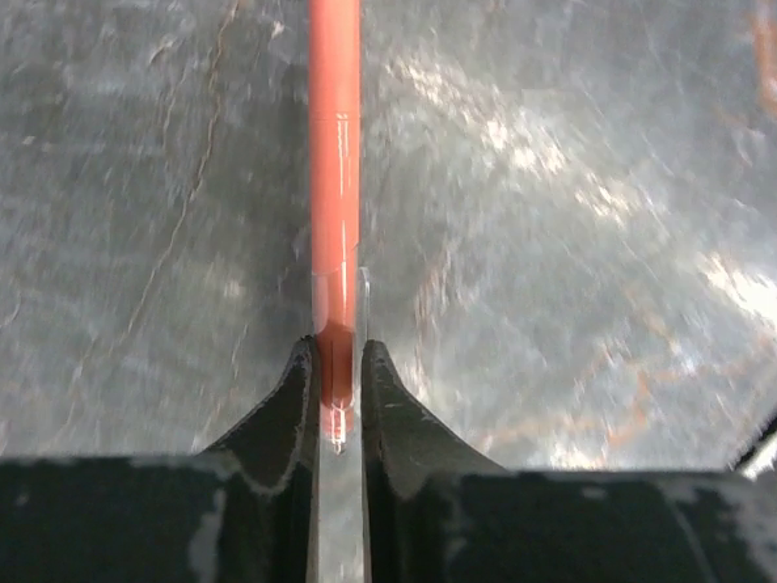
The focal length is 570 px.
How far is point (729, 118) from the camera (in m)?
0.154
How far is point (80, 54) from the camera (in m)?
0.139
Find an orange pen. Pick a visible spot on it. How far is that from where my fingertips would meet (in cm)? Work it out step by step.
Where the fingertips would meet: at (345, 356), depth ≈ 14.9 cm
Orange pen: at (325, 146), depth ≈ 12.9 cm
Forward = object depth − fingertip depth = 12.9 − 14.9 = -2.0 cm
Right of the fingertips ≈ -0.4 cm
Down from the fingertips ≈ -5.0 cm
Distance = √(forward² + right² + down²) = √((-2.0)² + (-0.4)² + (-5.0)²) = 5.4 cm
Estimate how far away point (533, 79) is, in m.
0.147
